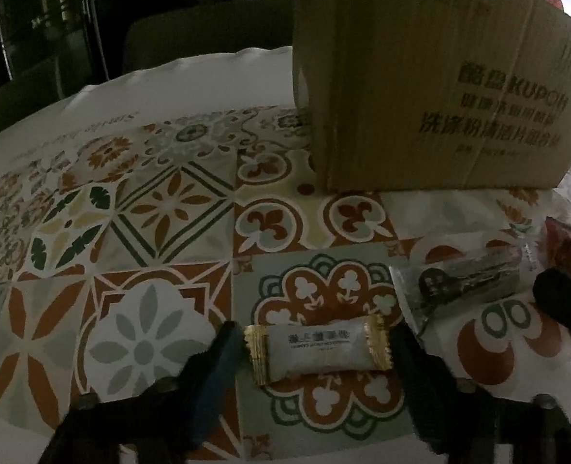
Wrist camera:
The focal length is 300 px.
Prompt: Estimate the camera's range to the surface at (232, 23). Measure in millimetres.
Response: From the viewpoint of this photo, the surface at (232, 23) is 475 millimetres away.

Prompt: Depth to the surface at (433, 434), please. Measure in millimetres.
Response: In camera coordinates, the surface at (433, 434) has a depth of 58 millimetres.

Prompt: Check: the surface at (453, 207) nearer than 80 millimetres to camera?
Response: no

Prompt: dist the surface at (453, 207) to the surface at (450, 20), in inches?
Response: A string stretched from the surface at (453, 207) to the surface at (450, 20) would measure 4.7 inches.

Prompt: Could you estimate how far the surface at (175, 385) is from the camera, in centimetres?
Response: The surface at (175, 385) lies at roughly 7.7 centimetres from the camera.

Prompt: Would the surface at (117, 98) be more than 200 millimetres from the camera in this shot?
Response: yes

